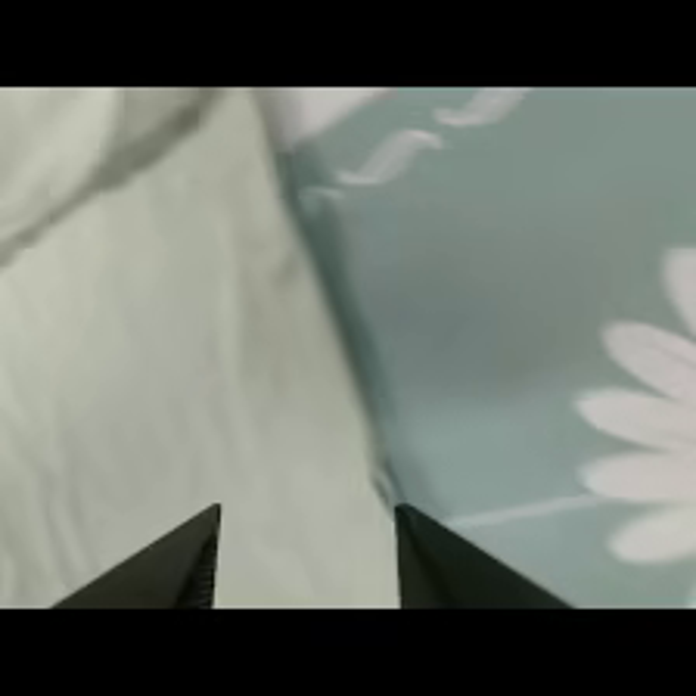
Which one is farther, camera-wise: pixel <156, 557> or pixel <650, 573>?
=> Pixel <650, 573>
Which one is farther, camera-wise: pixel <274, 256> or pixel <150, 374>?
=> Pixel <150, 374>
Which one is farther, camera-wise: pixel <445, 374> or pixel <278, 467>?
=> Pixel <278, 467>
